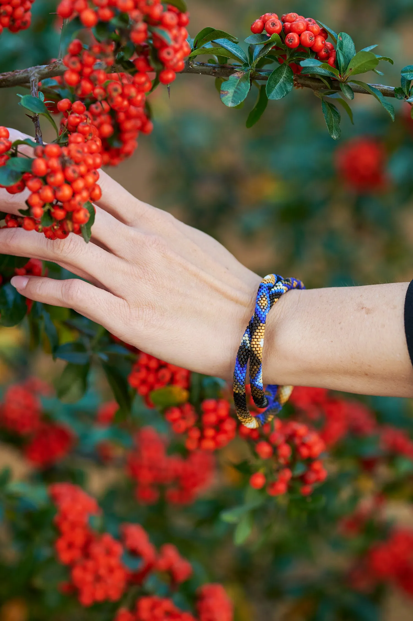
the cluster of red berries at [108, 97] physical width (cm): 4.9
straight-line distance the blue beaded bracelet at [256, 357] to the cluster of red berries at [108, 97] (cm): 15.7
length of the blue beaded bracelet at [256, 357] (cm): 8.7
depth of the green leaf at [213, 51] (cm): 43.8
